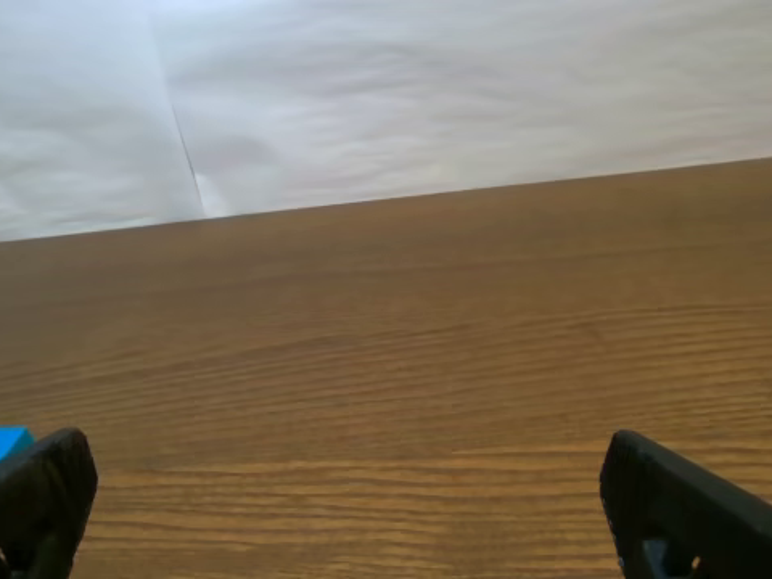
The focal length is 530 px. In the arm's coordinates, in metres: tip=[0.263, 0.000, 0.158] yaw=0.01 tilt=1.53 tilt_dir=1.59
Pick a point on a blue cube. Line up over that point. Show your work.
Blue cube: pixel (7, 439)
Going straight down, the gripper lands: below the picture
Offset right in the picture ≈ -0.243 m
Offset up in the picture ≈ 0.165 m
Picture right, in the arm's axes = (cos(yaw), sin(yaw)) = (cos(0.01), sin(0.01)) = (1.000, 0.010)
Picture up, in the arm's axes = (-sin(yaw), cos(yaw)) = (-0.010, 1.000)
Move = offset right × picture right + offset up × picture up = -0.243 × (1.000, 0.010) + 0.165 × (-0.010, 1.000) = (-0.245, 0.163) m
New position = tip + move = (0.263, 0.000) + (-0.245, 0.163) = (0.018, 0.163) m
Distance to move = √((-0.245)² + 0.163²) = 0.294 m
Lined up before the move (within 0.02 m)? 0.294 ≥ 0.02, so no
